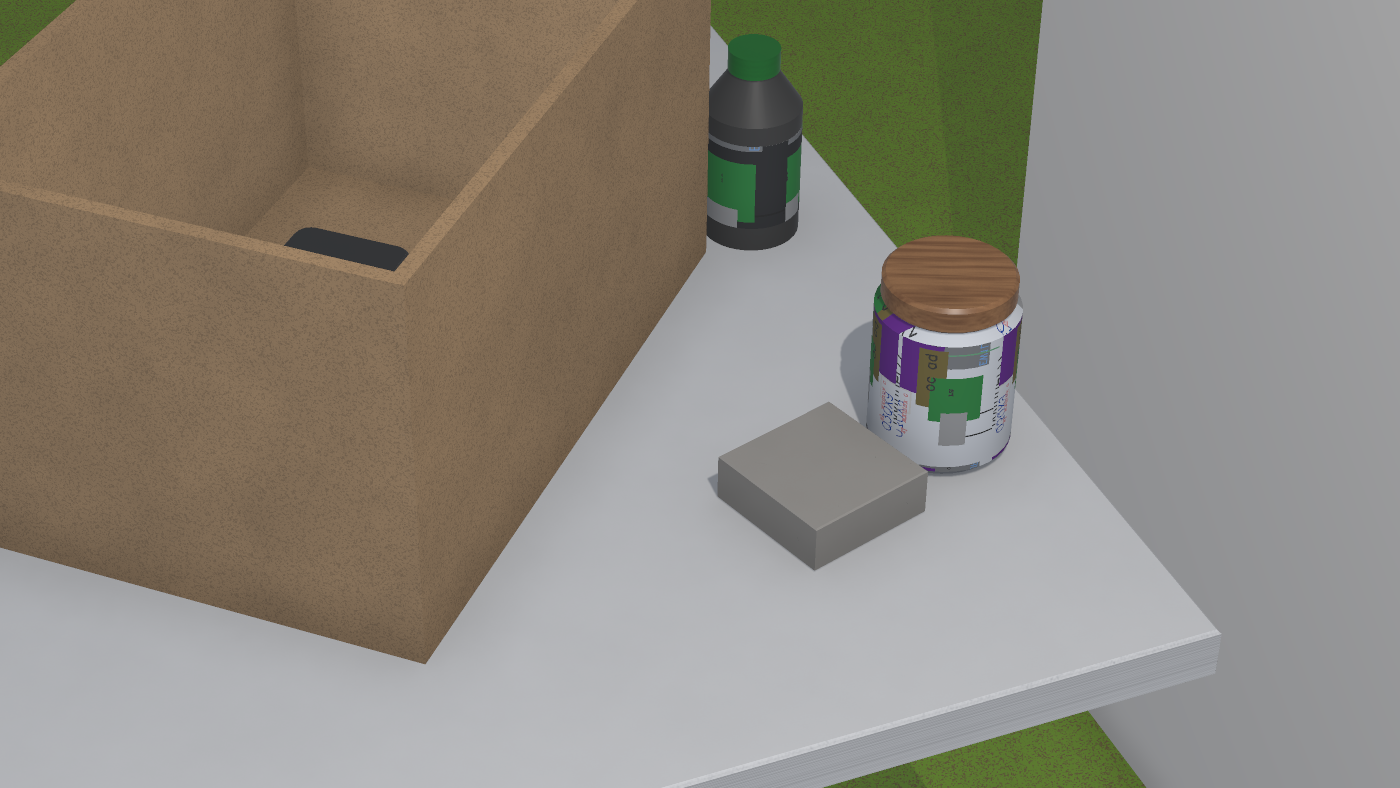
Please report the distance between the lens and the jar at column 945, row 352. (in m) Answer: 1.44 metres
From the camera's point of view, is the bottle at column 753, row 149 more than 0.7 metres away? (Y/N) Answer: Y
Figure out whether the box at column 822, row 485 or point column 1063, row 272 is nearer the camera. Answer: the box at column 822, row 485
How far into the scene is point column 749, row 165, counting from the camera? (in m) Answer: 1.62 metres
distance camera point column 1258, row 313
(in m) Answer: 1.87 metres
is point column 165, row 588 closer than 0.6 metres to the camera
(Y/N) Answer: N
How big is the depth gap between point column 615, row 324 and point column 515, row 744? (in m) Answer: 0.20 metres
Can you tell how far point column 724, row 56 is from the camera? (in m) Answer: 1.83 metres
